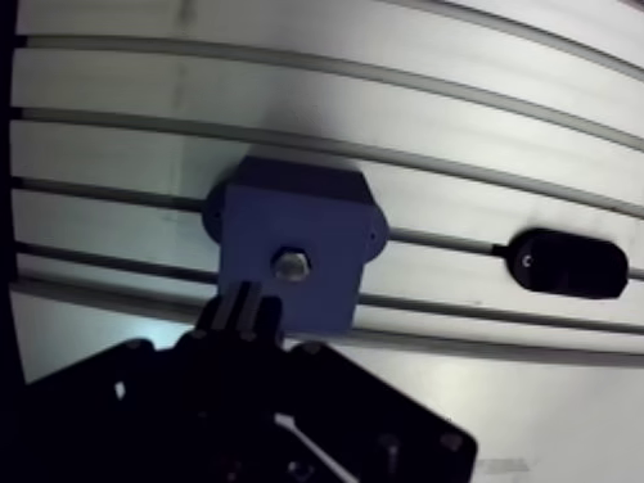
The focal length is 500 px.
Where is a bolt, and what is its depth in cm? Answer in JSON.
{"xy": [292, 267], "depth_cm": 24.8}
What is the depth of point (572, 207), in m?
0.320
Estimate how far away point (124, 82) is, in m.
0.274
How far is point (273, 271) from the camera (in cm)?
24.9
